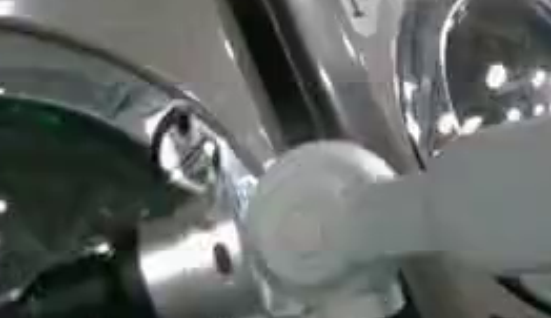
For the spot at column 184, row 142 versus the spot at column 17, row 188, the deeper object is the spot at column 17, row 188.
In camera coordinates, the spot at column 7, row 184 has a depth of 59.7 centimeters.
The depth at the spot at column 110, row 169 is 62.9 centimeters.
From the lens, the spot at column 70, row 108 is about 61.4 centimeters away.
Along the camera's viewing axis, the spot at column 133, row 45 is 70.8 centimeters out.
In camera coordinates, the spot at column 179, row 55 has a depth of 73.5 centimeters.
